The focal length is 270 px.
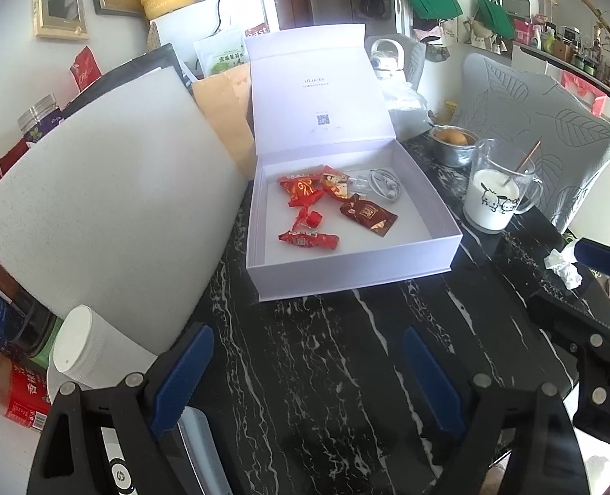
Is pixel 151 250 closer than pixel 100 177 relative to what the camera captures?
No

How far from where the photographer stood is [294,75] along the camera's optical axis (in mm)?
403

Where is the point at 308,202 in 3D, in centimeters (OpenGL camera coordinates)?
(0.4, 6.3, -36.2)

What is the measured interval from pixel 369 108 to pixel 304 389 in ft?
1.363

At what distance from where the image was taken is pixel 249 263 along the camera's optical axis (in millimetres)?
260

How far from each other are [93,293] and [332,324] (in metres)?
0.230

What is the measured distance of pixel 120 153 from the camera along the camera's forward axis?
7.54 inches

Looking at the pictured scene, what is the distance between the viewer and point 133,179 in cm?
21.1

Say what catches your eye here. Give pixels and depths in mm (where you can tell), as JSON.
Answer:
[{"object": "large curved white foam sheet", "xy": [103, 213], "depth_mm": 177}, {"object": "pale lilac cardboard gift box", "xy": [354, 269], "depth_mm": 259}, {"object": "flat cap", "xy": [77, 351]}, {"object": "coiled white charging cable", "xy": [384, 183]}, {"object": "orange fruit", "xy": [451, 136], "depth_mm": 385}, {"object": "crumpled white tissue", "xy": [562, 267]}]

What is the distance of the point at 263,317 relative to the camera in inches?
10.90

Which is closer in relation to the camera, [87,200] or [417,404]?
[87,200]

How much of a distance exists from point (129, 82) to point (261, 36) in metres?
0.292

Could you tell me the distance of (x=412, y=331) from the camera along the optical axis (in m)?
0.103

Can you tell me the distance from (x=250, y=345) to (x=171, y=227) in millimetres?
153

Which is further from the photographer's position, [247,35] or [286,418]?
[247,35]

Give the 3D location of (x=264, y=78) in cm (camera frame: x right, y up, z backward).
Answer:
(-7.6, 30.8, -40.7)

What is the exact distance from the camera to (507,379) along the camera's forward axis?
0.596 ft

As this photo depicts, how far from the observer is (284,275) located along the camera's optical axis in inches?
10.26
